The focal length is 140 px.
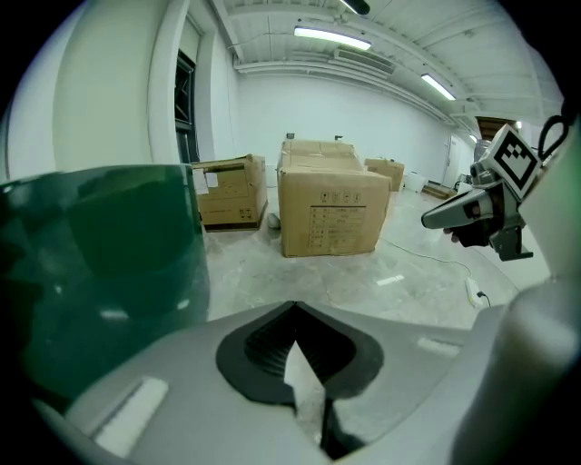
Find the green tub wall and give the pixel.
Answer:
[101,255]

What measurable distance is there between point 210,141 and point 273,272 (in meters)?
1.711

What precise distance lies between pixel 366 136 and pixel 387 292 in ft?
11.280

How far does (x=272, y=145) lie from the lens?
252.6cm

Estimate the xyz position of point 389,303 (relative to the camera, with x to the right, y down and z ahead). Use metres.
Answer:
(0.419, 0.299, 0.466)

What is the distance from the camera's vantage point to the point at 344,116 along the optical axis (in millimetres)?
2297

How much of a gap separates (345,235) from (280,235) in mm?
447

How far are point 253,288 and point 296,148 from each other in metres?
0.868

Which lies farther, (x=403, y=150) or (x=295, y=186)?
(x=403, y=150)

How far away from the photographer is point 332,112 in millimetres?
2250

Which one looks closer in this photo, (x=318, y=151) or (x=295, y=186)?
(x=295, y=186)

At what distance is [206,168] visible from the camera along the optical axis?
759mm

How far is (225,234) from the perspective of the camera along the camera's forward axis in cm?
96.6

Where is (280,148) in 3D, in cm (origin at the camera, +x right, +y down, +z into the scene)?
(-22.0, -176.6, 257.1)

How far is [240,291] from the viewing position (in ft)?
1.798

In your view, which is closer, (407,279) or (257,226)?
(407,279)

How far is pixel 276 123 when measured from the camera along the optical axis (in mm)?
2310

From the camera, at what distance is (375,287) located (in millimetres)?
547
